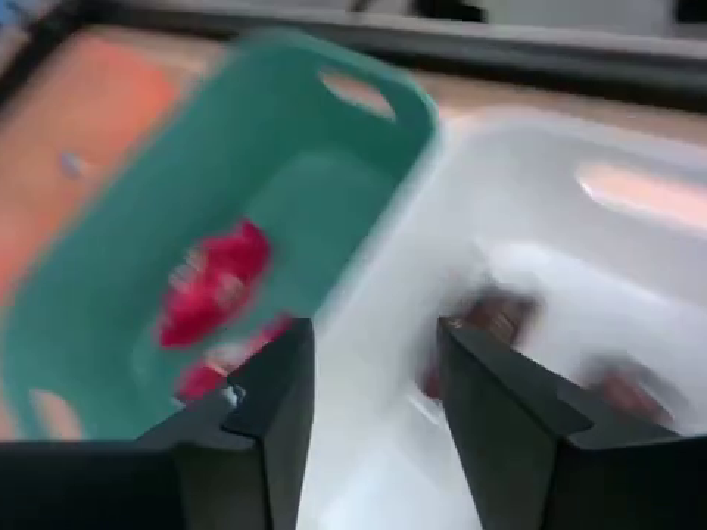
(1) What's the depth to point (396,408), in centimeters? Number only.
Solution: 21.1
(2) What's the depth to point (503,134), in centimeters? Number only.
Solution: 16.3
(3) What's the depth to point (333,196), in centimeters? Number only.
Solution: 27.8
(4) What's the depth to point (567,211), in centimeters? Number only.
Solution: 18.4
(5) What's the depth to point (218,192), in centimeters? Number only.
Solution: 27.7
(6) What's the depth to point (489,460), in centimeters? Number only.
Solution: 8.2
